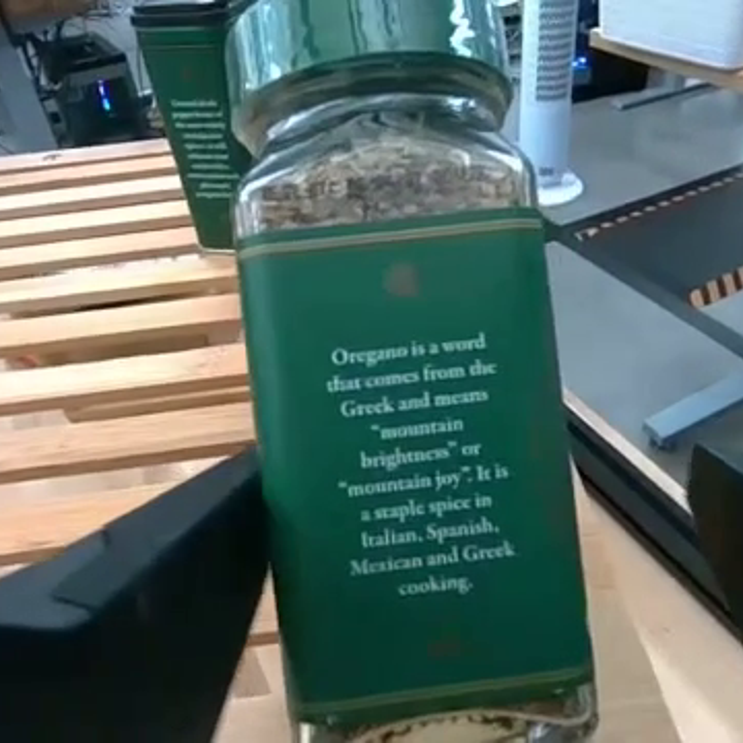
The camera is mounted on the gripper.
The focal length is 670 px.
### How far into the scene is the green oregano jar located at column 395, row 372, counting from the camera (m)? Roughly is fine. Answer in JSON.
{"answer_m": 0.09}

### Which vertical adjustment, up or down in the camera picture, aims the jaws straight at the green oregano jar located at column 395, row 372? Answer in JSON.
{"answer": "up"}

### The green oregano jar located at column 395, row 372 is to the right of the end effector, true? Answer in JSON.
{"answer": false}

